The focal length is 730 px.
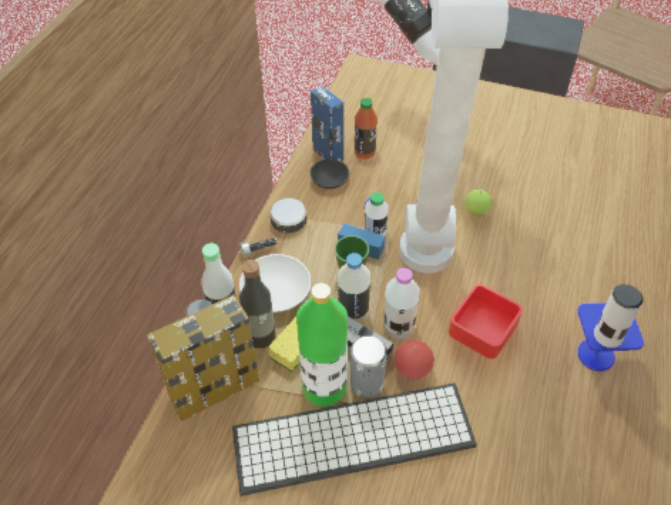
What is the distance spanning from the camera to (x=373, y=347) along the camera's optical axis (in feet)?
4.453

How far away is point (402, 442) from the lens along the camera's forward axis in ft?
4.448

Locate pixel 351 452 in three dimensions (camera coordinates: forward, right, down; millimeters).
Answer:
(1345, 29, 361)

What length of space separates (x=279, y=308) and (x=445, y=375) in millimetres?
366

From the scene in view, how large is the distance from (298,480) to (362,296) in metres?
0.369

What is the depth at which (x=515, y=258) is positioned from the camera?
1.645 metres

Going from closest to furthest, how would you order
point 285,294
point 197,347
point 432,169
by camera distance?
point 197,347 → point 432,169 → point 285,294

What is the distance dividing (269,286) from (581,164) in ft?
2.793

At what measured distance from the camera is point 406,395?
1.415m

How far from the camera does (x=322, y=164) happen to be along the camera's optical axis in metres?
1.814

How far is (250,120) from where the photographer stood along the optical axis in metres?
2.331

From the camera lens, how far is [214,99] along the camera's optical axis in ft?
6.670

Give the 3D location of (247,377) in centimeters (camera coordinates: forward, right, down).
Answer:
(141.7, -16.8, 23.7)

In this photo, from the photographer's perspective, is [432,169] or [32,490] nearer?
[432,169]

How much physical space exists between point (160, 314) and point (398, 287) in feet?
2.941

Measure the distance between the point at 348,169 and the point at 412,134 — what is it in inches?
9.12

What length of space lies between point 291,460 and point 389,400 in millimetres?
216

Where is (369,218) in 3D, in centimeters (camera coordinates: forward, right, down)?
(163.5, 7.6, -7.5)

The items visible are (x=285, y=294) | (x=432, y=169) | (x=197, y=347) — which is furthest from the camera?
(x=285, y=294)

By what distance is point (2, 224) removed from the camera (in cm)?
131.9

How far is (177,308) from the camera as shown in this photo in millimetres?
2168

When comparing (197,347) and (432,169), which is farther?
(432,169)

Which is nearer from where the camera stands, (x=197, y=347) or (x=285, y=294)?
(x=197, y=347)
